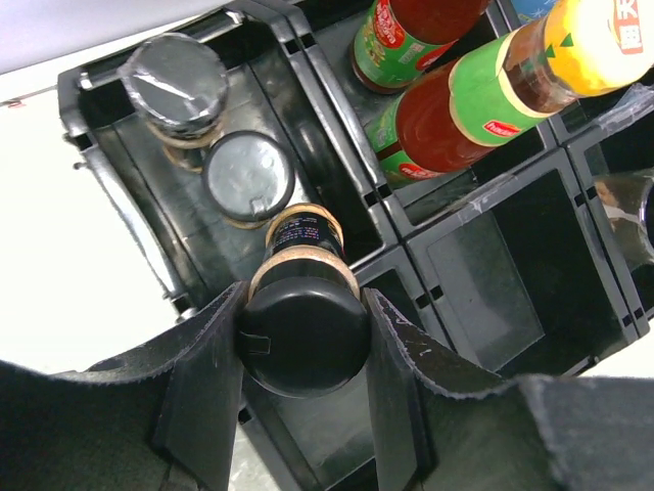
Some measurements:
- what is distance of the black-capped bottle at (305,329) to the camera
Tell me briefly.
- Somewhere near 0.120 m.
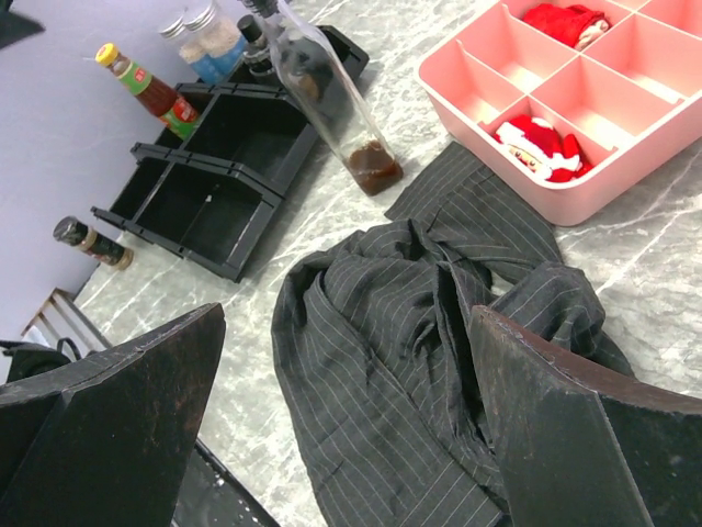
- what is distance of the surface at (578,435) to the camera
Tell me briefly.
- Somewhere near 0.072 m.
